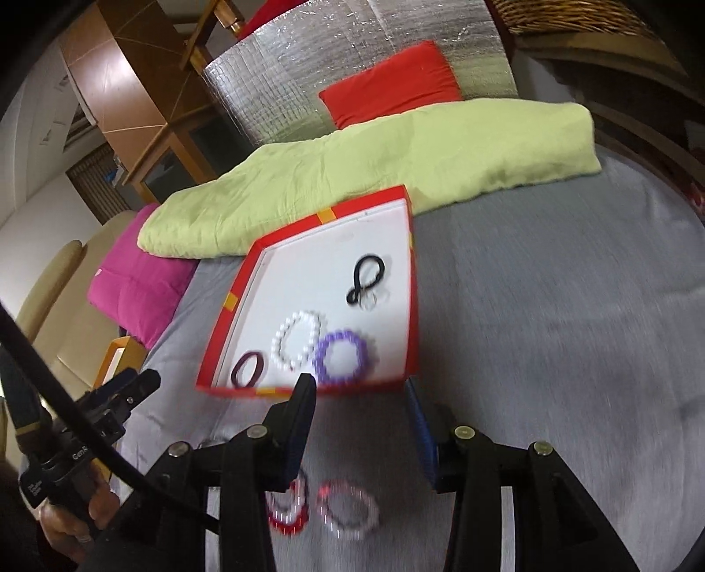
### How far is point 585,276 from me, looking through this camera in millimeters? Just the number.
181

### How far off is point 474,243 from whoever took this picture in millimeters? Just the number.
264

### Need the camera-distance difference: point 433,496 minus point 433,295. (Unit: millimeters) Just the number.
-105

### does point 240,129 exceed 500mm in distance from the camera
yes

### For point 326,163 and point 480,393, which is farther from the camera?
point 326,163

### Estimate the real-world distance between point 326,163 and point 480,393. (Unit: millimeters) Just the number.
381

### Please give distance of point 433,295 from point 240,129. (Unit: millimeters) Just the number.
1024

